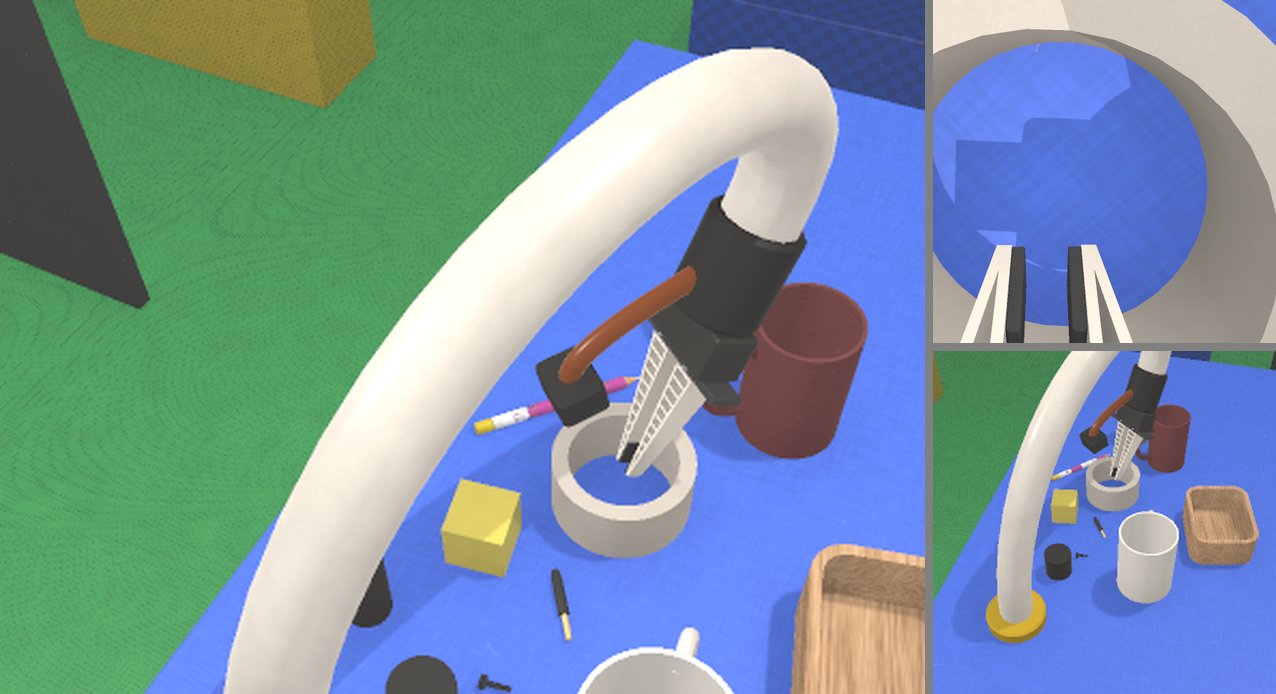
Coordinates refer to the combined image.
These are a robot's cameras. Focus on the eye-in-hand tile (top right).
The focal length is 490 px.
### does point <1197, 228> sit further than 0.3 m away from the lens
no

